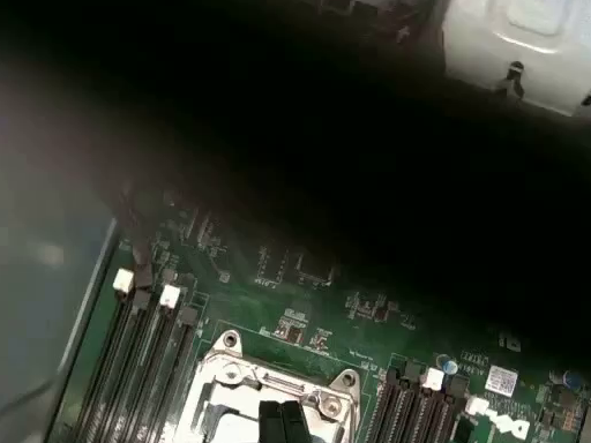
Say which is nearer to the lens: pixel (412, 298) or pixel (547, 95).
Pixel (547, 95)

How far into the scene is pixel (264, 209), counting from the camera? I need it in cm. No need to be exact. Say it as you would aloud.
Twenty-one centimetres

Report the depth value at the cover seen at (245, 381). I need it in cm. No need to be exact. Say it as you would aloud.
Twenty centimetres

please estimate depth for pixel (191, 275)
I need it in cm. No need to be exact. Say it as you would aloud.
Twenty centimetres

I'm checking: pixel (170, 219) further than 40 centimetres from the camera? Answer yes or no.
No

What is the depth value of pixel (399, 344)? I need it in cm. No need to be exact. Say it as you would aloud.
Twenty-one centimetres

